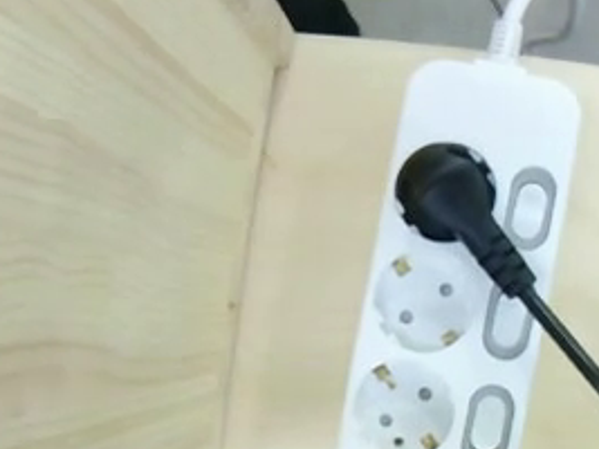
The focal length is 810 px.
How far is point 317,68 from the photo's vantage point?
366 mm

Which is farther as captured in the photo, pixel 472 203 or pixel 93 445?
pixel 472 203

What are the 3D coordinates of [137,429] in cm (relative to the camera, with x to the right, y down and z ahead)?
(-5.4, 6.5, 25.5)

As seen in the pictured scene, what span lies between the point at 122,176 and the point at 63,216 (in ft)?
0.11

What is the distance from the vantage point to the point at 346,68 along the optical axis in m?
0.36

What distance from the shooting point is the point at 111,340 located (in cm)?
23.0

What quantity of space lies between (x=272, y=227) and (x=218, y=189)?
0.178 feet

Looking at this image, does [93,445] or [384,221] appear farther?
[384,221]

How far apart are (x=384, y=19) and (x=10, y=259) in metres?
1.21

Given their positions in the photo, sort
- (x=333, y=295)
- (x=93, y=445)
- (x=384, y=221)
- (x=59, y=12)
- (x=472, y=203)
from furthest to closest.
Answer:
(x=333, y=295)
(x=384, y=221)
(x=472, y=203)
(x=93, y=445)
(x=59, y=12)

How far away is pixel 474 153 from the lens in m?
0.28

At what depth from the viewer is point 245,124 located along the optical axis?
331 mm

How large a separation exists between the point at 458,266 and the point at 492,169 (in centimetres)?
3.9

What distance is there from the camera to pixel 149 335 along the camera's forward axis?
25.9cm

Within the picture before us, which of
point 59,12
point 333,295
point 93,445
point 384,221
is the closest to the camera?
point 59,12

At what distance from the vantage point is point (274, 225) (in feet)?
1.18

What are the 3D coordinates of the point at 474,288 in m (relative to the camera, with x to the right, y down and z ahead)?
(0.065, 0.023, 0.297)

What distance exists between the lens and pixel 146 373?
259 millimetres

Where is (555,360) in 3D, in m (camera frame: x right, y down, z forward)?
(0.106, 0.056, 0.324)

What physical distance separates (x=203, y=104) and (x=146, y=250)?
61 millimetres

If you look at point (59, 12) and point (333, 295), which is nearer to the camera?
point (59, 12)

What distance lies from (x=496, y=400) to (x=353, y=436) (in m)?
0.06

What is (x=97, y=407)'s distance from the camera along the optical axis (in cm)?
22.4
